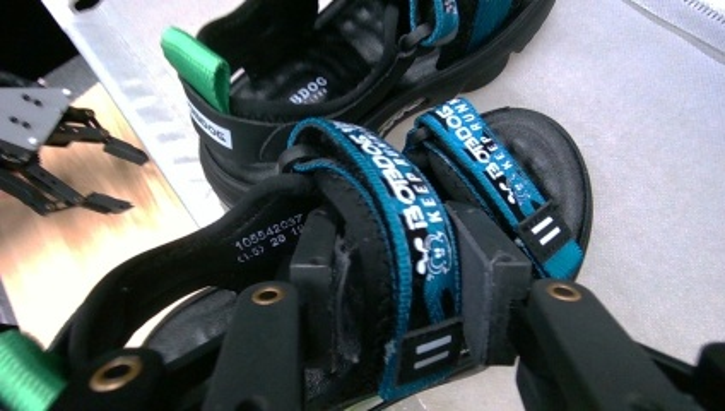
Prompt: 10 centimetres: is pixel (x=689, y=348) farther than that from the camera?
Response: yes

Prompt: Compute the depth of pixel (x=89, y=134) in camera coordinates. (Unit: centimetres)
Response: 37.3 centimetres

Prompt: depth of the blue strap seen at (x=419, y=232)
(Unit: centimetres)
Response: 9.1 centimetres

